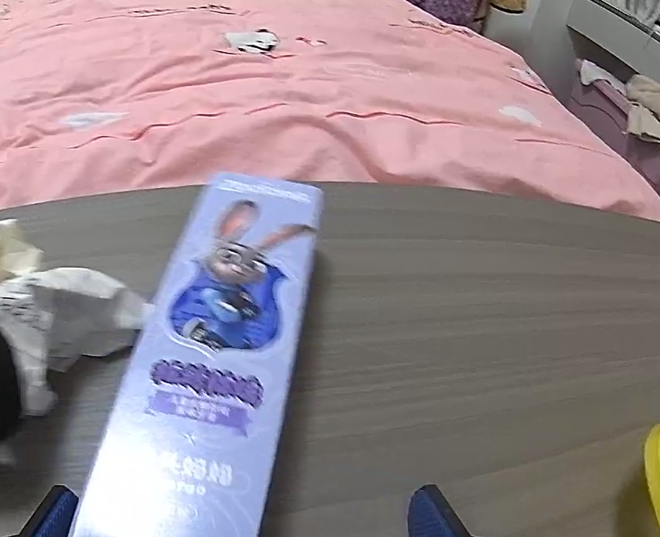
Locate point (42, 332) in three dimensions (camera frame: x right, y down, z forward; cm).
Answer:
(-8.4, 1.6, 12.1)

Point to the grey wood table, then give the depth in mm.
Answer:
(473,330), 195 mm

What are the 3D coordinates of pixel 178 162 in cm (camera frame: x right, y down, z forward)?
(-13.0, -9.9, 40.4)

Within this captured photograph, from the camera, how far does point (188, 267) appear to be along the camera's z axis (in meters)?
0.143

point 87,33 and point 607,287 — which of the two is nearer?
point 607,287

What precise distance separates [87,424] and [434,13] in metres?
1.534

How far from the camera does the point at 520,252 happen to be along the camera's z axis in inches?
9.60

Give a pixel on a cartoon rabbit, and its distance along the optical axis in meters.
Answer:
(233,274), 0.145 meters

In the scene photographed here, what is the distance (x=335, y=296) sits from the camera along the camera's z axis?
0.625 ft

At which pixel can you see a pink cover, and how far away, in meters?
(164, 75), 0.547 meters

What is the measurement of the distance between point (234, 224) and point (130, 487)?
95 mm

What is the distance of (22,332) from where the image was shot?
4.53 inches

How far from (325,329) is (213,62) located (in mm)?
531

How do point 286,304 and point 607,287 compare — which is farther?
point 607,287

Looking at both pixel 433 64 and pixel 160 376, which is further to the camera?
pixel 433 64

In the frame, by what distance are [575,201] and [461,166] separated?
16.1cm

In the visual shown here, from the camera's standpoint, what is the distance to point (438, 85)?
65.9 centimetres

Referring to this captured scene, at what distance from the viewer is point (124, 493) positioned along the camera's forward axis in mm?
93

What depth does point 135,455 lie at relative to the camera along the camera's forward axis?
10.0 cm

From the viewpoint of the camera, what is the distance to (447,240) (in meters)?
0.234
